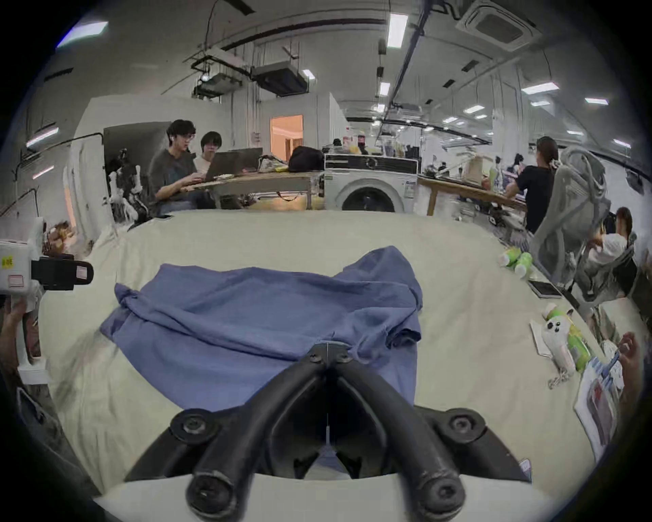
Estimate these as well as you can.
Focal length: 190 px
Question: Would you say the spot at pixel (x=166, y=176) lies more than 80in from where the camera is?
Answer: no

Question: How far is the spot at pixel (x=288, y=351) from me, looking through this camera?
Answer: 8.6in

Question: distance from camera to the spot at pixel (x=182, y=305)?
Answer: 11.2in

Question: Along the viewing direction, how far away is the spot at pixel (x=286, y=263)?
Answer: 17.6in

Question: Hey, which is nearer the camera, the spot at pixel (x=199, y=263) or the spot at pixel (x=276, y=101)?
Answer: the spot at pixel (x=199, y=263)

